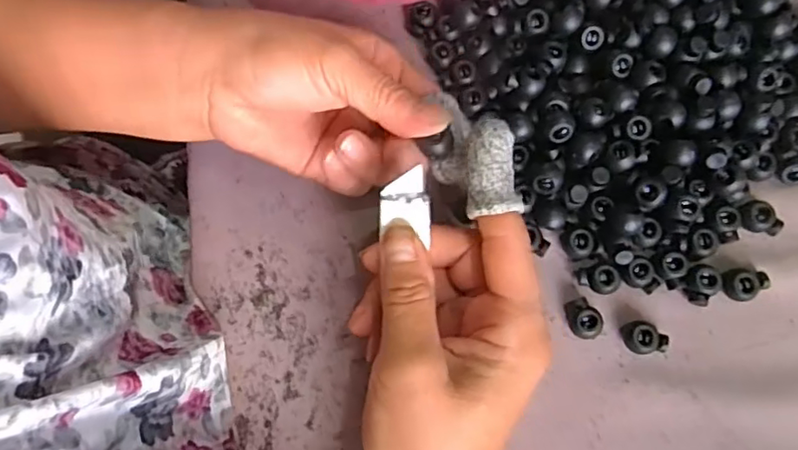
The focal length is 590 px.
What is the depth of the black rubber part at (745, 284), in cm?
28.0
